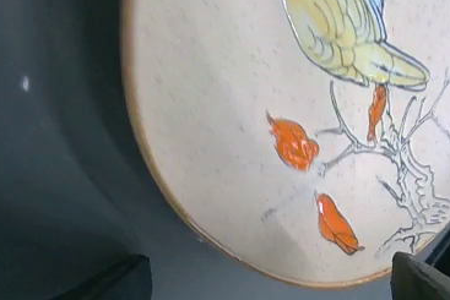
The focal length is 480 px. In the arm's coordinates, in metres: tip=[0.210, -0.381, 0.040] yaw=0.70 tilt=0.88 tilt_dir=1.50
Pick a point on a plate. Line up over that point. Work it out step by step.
Plate: pixel (330, 65)
Spot straight below the gripper: (254, 258)
Offset right in the picture ≈ 0.040 m
Offset up in the picture ≈ 0.059 m
Picture right, in the arm's axes = (cos(yaw), sin(yaw)) = (cos(0.70), sin(0.70)) = (0.765, 0.644)
Picture up, in the arm's axes = (-sin(yaw), cos(yaw)) = (-0.644, 0.765)
Move = offset right × picture right + offset up × picture up = 0.040 × (0.765, 0.644) + 0.059 × (-0.644, 0.765) = (-0.007, 0.071) m
Target = tip + move = (0.210, -0.381) + (-0.007, 0.071) = (0.203, -0.310) m
Length of the move = √((-0.007)² + 0.071²) = 0.071 m
Lined up before the move (within 0.02 m)? 0.071 ≥ 0.02, so no
